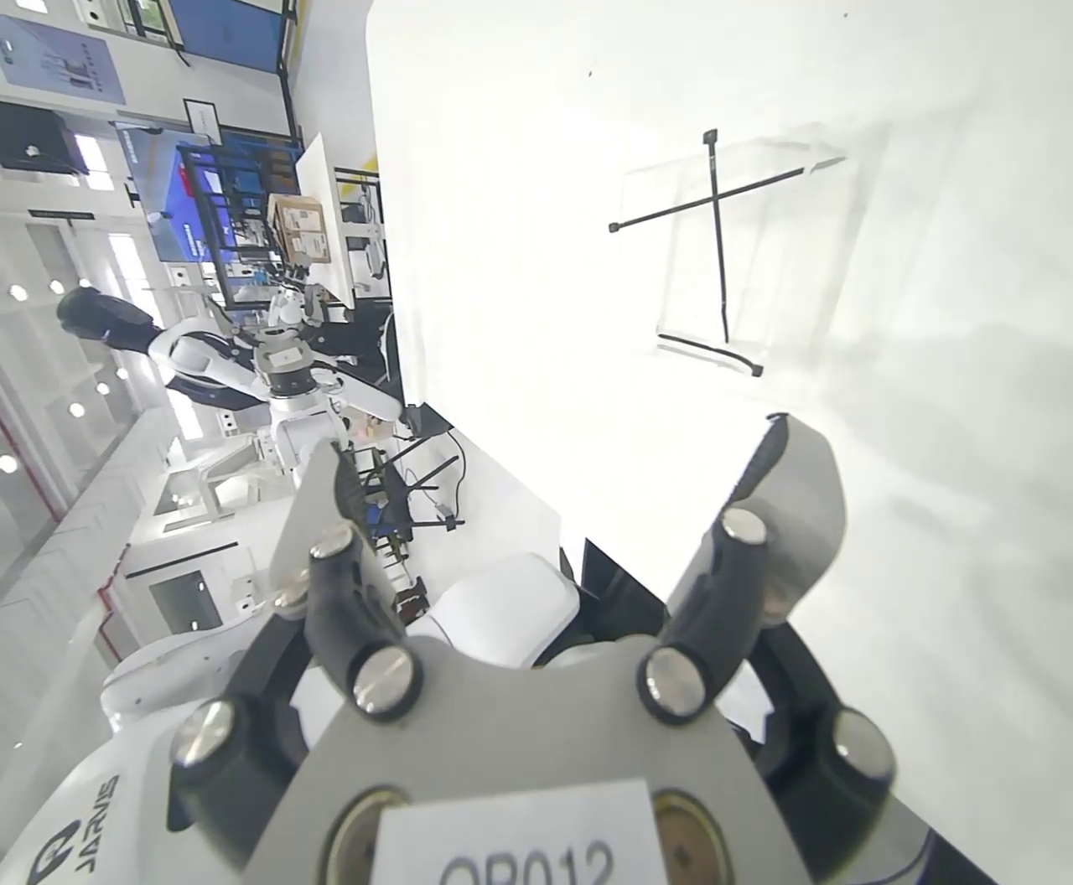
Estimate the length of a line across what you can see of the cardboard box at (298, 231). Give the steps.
Physical size ≈ 26.9 cm
Edges: (293, 195), (304, 265)
Apparent size = √((304 − 293)² + (265 − 195)²) = 71 px
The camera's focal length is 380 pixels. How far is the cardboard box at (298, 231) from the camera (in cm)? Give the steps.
Distance = focal length × physical size / apparent size = 380 × 26.9 / 71 = 144.0 cm
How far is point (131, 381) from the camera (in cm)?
472.2
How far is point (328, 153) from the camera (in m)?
1.28
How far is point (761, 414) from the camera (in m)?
0.20
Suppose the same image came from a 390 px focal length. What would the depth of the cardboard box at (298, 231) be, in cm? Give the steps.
Distance = focal length × physical size / apparent size = 390 × 26.9 / 71 = 147.8 cm
